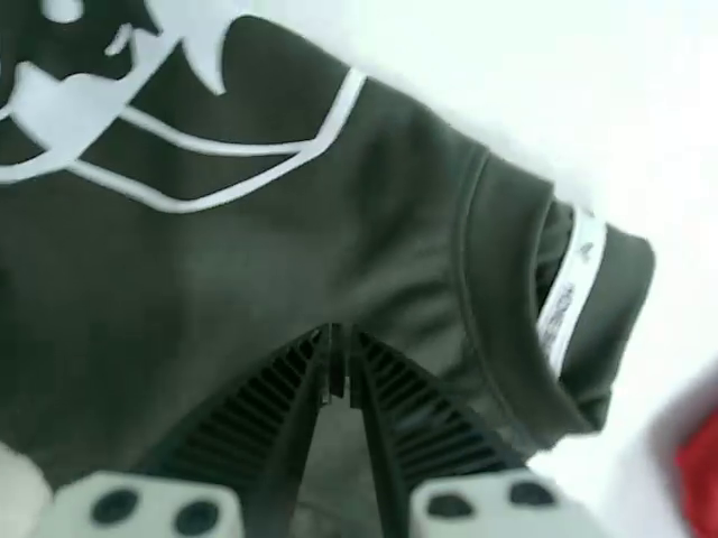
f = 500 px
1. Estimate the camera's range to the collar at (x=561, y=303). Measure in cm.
It's about 15.9 centimeters away.
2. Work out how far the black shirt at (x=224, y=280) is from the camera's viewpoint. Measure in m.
That's 0.161 meters.
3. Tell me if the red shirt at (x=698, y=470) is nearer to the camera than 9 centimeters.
No
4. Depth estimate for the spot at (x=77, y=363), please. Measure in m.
About 0.163 meters.
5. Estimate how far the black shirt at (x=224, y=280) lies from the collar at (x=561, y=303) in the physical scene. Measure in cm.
They're about 10.6 centimeters apart.
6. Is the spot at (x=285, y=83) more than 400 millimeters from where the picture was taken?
No
